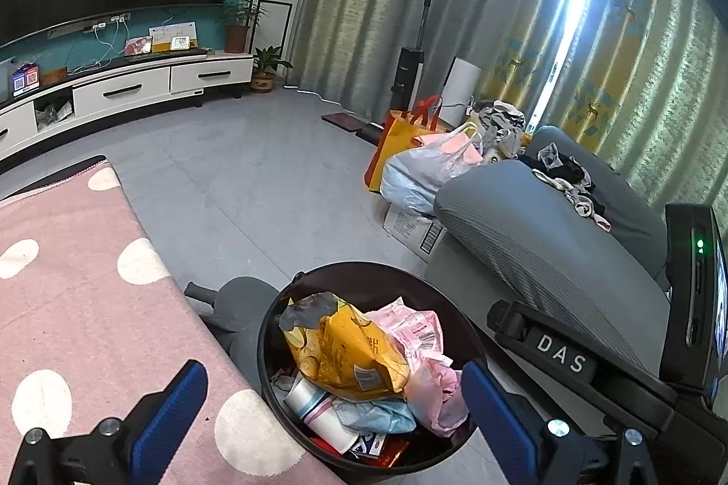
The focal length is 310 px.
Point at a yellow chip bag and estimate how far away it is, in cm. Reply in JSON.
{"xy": [338, 348], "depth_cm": 23.7}
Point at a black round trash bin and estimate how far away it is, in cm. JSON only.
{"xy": [369, 286], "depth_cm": 36.0}
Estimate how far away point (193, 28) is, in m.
1.41
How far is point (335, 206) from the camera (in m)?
1.17
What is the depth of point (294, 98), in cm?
211.1
